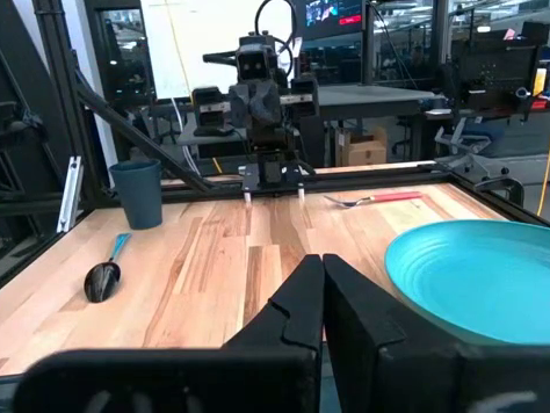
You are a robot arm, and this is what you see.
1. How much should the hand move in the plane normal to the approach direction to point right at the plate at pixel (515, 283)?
24.8cm right, 18.0cm down.
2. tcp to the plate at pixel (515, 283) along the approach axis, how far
Roughly 27.4cm.
